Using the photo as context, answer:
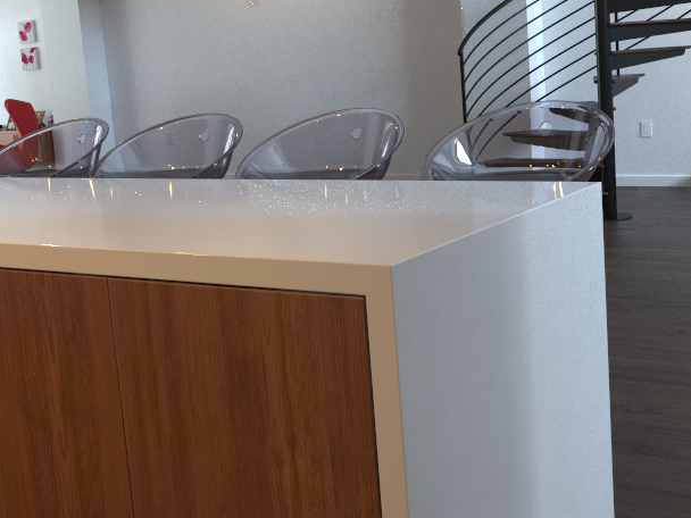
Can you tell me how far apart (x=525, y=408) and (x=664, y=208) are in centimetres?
535

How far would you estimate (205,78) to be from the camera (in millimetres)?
10457

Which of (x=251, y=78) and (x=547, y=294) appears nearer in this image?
(x=547, y=294)

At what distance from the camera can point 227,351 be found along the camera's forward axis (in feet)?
5.71

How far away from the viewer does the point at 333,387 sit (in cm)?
163

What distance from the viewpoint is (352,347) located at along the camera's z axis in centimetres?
159

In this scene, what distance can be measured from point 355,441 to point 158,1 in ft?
31.7

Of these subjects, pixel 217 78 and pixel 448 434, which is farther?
pixel 217 78

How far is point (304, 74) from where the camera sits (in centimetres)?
973

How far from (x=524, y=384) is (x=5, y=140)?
10773 mm

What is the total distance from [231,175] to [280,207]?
330 inches

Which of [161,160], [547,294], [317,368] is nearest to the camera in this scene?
[317,368]

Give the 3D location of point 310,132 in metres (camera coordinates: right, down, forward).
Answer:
(-0.11, -0.40, 3.21)

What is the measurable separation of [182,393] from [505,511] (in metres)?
0.63

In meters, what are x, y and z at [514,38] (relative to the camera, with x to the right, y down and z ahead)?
(1.38, -1.81, 8.10)

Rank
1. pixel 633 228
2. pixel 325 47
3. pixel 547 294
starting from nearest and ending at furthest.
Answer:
1. pixel 547 294
2. pixel 633 228
3. pixel 325 47

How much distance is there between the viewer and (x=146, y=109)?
11019mm

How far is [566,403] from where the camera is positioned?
83.1 inches

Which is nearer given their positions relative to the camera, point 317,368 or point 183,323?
point 317,368

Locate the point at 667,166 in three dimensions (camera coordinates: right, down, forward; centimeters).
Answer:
(258, -74, 790)

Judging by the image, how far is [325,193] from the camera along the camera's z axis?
239 centimetres

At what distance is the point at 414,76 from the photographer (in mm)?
9048

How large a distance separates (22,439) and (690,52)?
6.72 m
